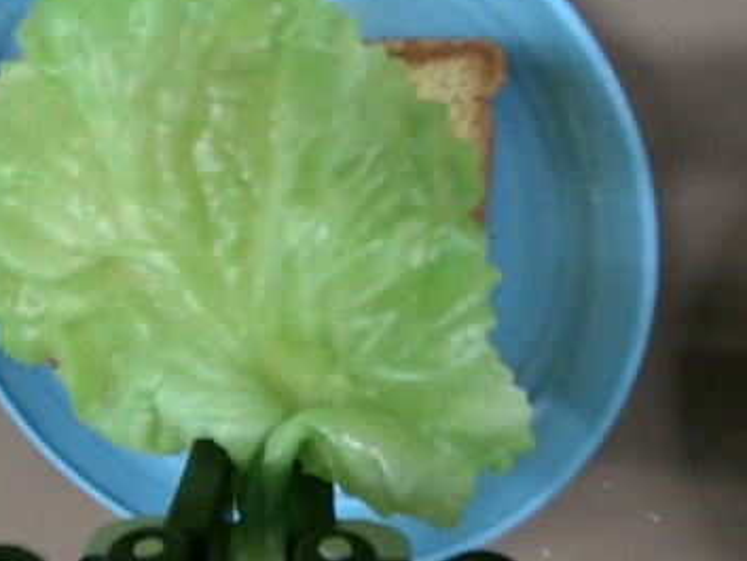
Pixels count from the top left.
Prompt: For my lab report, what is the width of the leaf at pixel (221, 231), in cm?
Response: 12.3 cm

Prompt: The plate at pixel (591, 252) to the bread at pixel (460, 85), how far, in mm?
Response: 51 mm

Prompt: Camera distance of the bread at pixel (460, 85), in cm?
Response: 19.5 cm

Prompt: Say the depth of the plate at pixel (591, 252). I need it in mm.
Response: 197 mm

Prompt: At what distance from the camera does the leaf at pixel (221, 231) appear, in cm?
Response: 14.5 cm

